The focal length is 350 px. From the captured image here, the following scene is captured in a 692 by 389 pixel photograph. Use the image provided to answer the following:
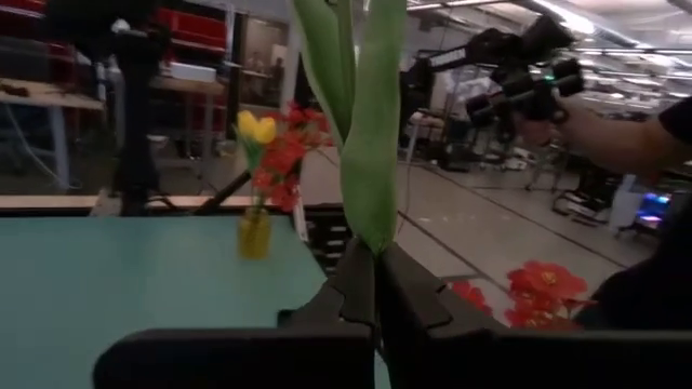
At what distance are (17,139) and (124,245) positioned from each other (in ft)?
10.107

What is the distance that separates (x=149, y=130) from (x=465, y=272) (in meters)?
2.410

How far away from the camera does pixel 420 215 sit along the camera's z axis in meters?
3.561

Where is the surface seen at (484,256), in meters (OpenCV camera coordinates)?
(1.148, 0.495, 2.932)

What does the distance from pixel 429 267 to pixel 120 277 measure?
2271 mm

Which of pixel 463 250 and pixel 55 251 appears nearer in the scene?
pixel 55 251

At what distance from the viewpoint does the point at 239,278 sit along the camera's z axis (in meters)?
0.699

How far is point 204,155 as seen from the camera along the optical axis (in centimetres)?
352.6

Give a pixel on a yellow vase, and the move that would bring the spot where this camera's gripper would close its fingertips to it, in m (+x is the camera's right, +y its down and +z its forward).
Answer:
(255, 233), offset (-0.210, 0.059, 0.647)

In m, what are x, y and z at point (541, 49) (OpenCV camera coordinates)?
(0.383, -0.295, 0.688)

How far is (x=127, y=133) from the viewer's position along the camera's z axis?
2.297 ft

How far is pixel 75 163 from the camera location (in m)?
3.227

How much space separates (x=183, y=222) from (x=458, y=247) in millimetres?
2519

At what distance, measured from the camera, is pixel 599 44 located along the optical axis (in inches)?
172.52

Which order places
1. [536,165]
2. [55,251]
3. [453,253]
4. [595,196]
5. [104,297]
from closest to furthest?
1. [104,297]
2. [55,251]
3. [453,253]
4. [595,196]
5. [536,165]

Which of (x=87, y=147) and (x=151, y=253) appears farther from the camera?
(x=87, y=147)

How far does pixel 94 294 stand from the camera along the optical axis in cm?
58.3

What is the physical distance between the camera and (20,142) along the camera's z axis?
281.7cm
